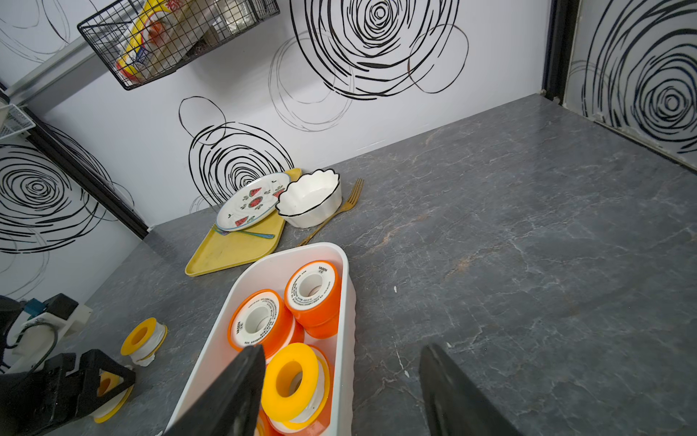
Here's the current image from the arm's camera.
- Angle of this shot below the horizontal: 36°
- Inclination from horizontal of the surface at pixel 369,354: 0°
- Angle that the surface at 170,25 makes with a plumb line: 41°
